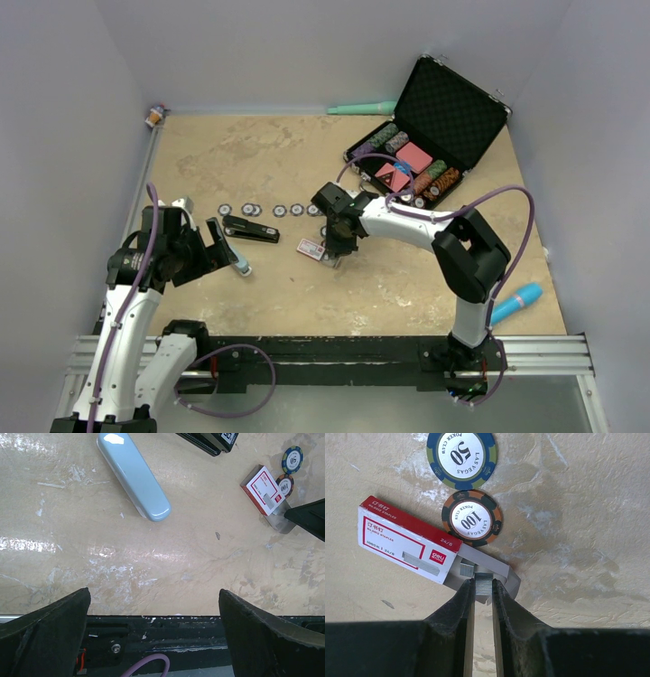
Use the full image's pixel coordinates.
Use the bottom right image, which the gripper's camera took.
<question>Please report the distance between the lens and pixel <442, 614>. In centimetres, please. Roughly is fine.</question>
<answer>Close to 9 centimetres.</answer>
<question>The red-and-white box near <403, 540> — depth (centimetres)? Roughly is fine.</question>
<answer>It's about 14 centimetres away.</answer>
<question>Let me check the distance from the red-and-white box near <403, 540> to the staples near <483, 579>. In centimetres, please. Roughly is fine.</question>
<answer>I'd say 6 centimetres.</answer>
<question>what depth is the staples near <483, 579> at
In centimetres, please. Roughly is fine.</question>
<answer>That's 15 centimetres.</answer>
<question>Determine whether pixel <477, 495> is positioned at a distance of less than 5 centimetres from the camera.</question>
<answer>nope</answer>
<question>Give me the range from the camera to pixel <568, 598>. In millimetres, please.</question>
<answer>171 millimetres.</answer>
